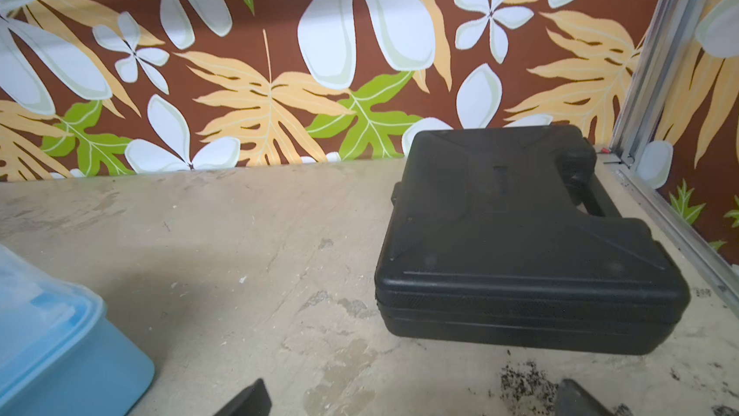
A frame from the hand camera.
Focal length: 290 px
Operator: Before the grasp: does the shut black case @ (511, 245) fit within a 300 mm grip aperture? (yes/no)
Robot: yes
